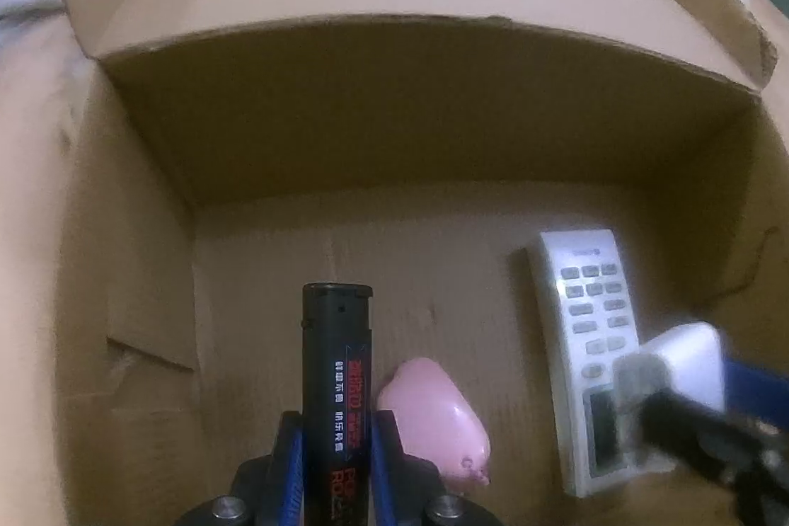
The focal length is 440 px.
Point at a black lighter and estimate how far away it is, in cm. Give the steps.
Position in the image: (338, 394)
Edges: (302, 426), (371, 426)
Size in pixels = 371 - 302 = 69 px
Physical size: about 1.8 cm
Distance = focal length * physical size / size in pixels = 440 * 1.8 / 69 = 11.5 cm
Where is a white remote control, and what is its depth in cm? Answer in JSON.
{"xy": [589, 338], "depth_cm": 17.2}
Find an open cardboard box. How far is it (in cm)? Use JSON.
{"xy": [144, 253], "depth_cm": 14.1}
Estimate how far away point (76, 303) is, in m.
0.094
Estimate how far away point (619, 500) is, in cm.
17.2
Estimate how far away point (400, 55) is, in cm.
12.1
